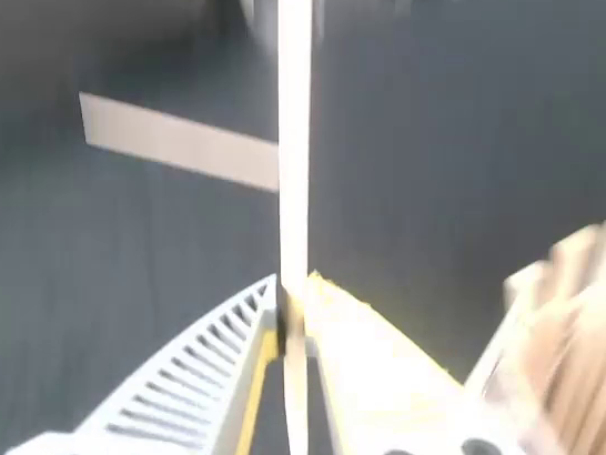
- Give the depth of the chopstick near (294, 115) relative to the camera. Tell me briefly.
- The depth is 11.1 cm.
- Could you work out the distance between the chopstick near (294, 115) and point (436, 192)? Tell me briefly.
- About 25.8 cm apart.
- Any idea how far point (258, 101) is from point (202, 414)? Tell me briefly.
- About 36.0 cm.
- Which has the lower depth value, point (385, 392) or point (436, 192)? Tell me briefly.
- Point (385, 392), I think.
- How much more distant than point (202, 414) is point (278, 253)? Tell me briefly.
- Around 26.6 cm deeper.
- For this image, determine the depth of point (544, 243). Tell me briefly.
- Roughly 32.2 cm.
